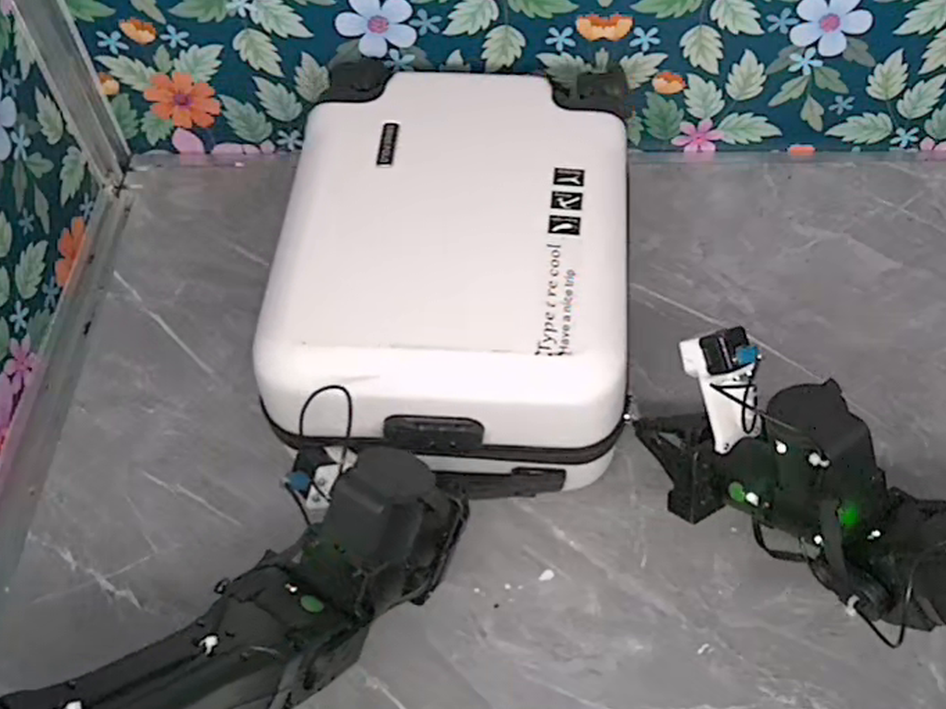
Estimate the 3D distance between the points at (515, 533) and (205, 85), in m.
0.631
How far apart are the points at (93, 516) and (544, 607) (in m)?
0.424
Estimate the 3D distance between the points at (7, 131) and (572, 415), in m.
0.681
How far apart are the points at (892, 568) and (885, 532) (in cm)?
4.4
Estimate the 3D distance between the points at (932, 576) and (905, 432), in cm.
38.7
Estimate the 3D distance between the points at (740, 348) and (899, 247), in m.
0.453
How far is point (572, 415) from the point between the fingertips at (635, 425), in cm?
8.4
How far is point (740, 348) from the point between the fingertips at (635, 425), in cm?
14.6
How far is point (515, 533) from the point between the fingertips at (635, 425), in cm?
16.1
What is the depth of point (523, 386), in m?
0.798
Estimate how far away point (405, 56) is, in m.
1.144
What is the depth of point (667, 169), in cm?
121.7
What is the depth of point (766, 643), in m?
0.866
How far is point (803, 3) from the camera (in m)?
1.095
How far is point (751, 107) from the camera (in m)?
1.207
